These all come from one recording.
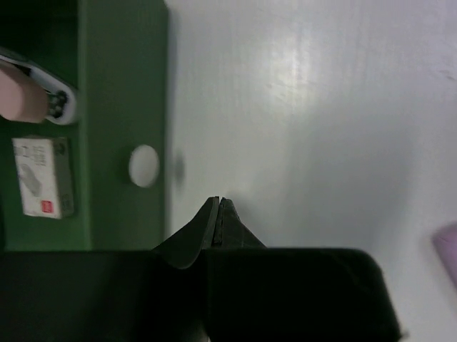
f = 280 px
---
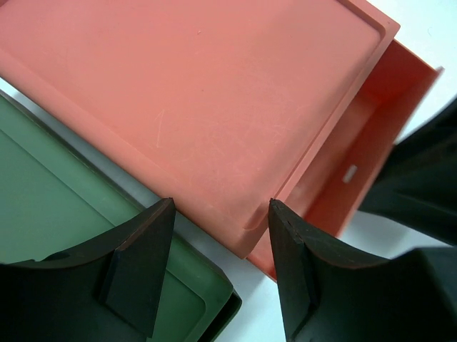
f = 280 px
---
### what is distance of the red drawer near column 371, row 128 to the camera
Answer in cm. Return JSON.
{"value_cm": 23.2}

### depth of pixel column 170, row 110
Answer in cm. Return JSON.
{"value_cm": 15.4}

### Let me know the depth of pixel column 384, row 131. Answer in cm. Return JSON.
{"value_cm": 20.6}

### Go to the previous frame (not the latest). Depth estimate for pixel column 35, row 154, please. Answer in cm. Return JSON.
{"value_cm": 18.3}

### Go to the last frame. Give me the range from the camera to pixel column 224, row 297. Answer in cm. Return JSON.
{"value_cm": 14.0}

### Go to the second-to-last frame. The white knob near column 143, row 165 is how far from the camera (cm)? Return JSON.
{"value_cm": 14.2}

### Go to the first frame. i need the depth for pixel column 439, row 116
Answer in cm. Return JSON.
{"value_cm": 13.4}

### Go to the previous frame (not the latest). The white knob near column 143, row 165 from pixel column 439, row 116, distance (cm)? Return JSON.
{"value_cm": 14.7}

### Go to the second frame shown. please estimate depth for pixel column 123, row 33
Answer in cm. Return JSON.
{"value_cm": 15.9}

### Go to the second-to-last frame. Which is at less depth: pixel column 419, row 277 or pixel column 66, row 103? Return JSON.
{"value": "pixel column 419, row 277"}

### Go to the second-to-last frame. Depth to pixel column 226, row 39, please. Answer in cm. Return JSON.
{"value_cm": 15.6}

